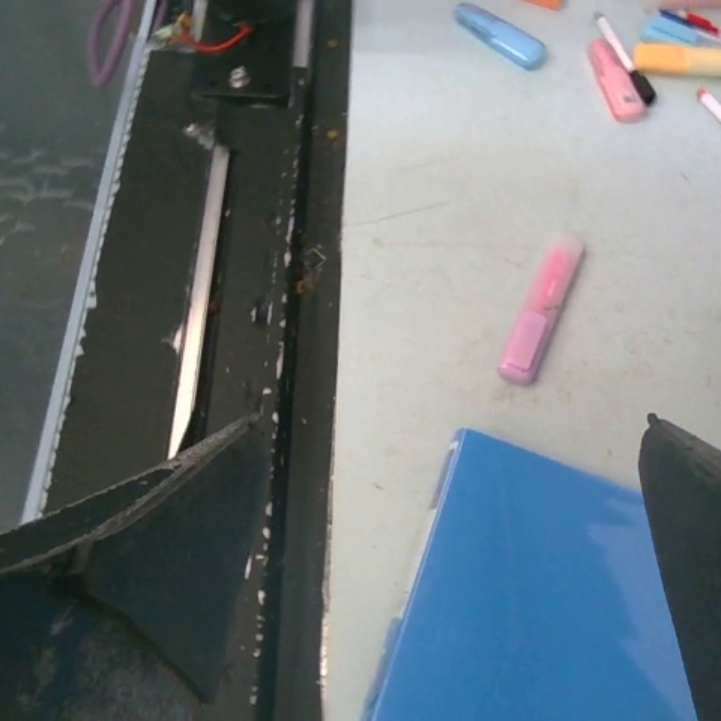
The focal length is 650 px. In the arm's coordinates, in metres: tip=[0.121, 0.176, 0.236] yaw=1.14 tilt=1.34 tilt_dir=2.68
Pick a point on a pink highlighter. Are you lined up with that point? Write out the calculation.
Pink highlighter: at (535, 323)
Spot straight below the gripper: (398, 572)
Error right in the image ≈ 0.081 m
Error up in the image ≈ 0.150 m
Image right, in the arm's axes = (cos(yaw), sin(yaw)) = (cos(1.14), sin(1.14)) = (0.418, 0.909)
Image up, in the arm's axes = (-sin(yaw), cos(yaw)) = (-0.909, 0.418)
Move = error right × image right + error up × image up = 0.081 × (0.418, 0.909) + 0.150 × (-0.909, 0.418) = (-0.102, 0.136) m
Target = tip + move = (0.121, 0.176) + (-0.102, 0.136) = (0.019, 0.312) m
Length of the move = √((-0.102)² + 0.136²) = 0.170 m
Lined up (within 0.02 m)? 0.170 ≥ 0.02, so no
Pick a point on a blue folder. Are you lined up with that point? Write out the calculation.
Blue folder: at (530, 631)
Spot straight below the gripper: (398, 572)
Error right in the image ≈ 0.070 m
Error up in the image ≈ -0.030 m
Image right, in the arm's axes = (cos(yaw), sin(yaw)) = (cos(1.14), sin(1.14)) = (0.418, 0.909)
Image up, in the arm's axes = (-sin(yaw), cos(yaw)) = (-0.909, 0.418)
Move = error right × image right + error up × image up = 0.070 × (0.418, 0.909) + (-0.030) × (-0.909, 0.418) = (0.057, 0.051) m
Target = tip + move = (0.121, 0.176) + (0.057, 0.051) = (0.178, 0.227) m
Length of the move = √(0.057² + 0.051²) = 0.076 m
Lined up (within 0.02 m)? 0.076 ≥ 0.02, so no
